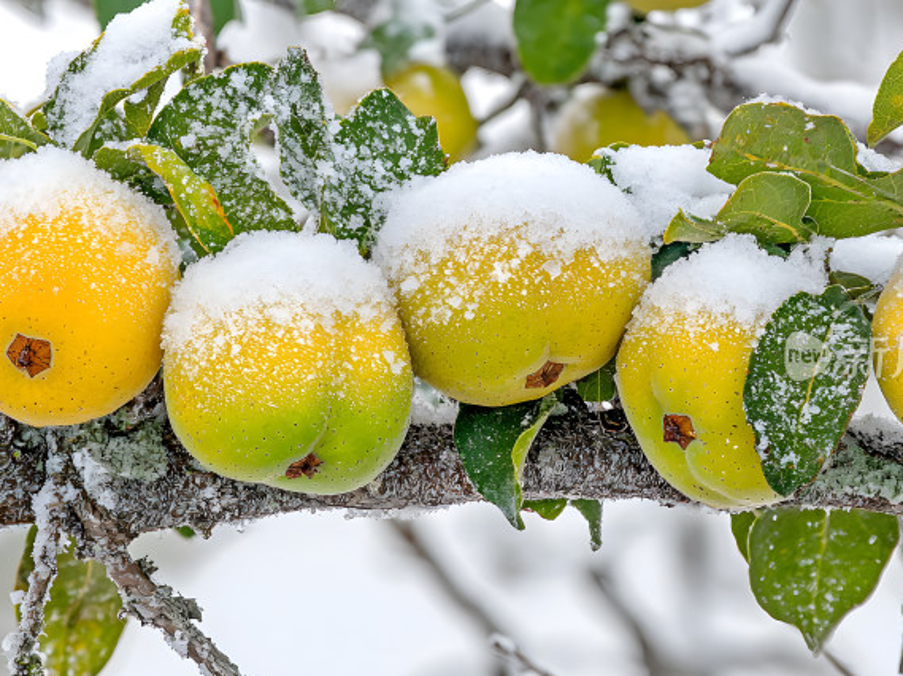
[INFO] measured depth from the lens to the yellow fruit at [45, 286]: 36 centimetres.
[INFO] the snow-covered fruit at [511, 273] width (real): 6 centimetres.
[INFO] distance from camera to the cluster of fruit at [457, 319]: 38 centimetres.
